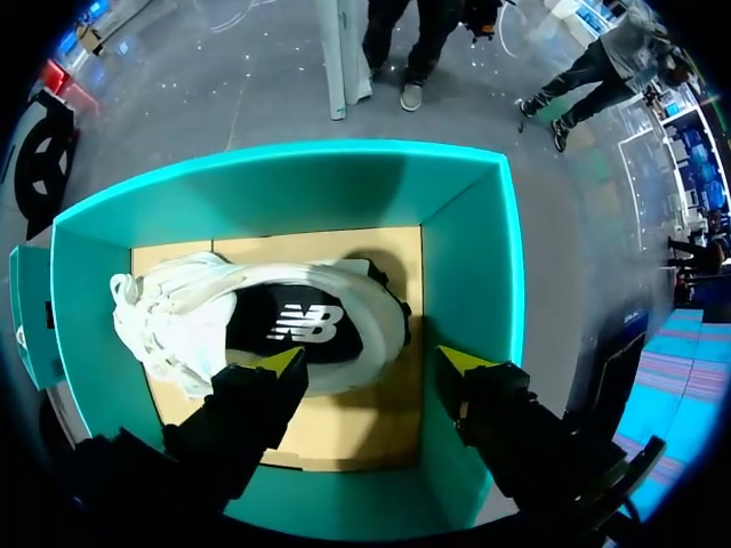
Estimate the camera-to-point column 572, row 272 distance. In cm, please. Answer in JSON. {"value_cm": 112.9}
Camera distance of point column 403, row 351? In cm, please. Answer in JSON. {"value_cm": 22.4}
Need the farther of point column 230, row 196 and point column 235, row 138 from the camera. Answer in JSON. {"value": "point column 235, row 138"}
